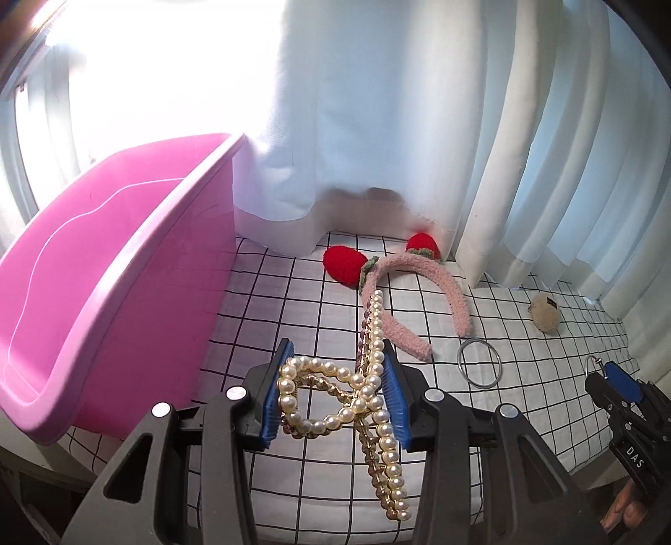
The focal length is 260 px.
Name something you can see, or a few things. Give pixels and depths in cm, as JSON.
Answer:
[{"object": "pink bin", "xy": [126, 268], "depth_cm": 9.6}]

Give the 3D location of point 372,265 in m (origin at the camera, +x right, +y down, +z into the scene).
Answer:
(0.048, -0.021, 0.338)

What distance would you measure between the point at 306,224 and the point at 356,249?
0.096 metres

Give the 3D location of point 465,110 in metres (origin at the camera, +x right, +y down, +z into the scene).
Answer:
(0.151, -0.199, 0.223)

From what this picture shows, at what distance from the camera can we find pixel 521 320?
1.133 ft

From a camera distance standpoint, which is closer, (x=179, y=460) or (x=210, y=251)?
(x=179, y=460)

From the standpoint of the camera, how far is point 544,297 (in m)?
0.333

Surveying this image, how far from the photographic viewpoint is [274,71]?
0.631 feet

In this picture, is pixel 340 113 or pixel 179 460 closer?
pixel 179 460

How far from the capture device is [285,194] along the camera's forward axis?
0.314 metres

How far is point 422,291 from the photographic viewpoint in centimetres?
36.4

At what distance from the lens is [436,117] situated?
9.85 inches

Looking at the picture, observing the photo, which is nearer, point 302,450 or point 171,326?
point 171,326

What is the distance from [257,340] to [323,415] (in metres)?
0.116

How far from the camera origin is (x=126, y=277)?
0.097m

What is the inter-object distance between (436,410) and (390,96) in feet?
1.195

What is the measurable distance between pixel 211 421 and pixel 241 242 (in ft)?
1.226

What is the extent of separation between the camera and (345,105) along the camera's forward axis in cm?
29.1
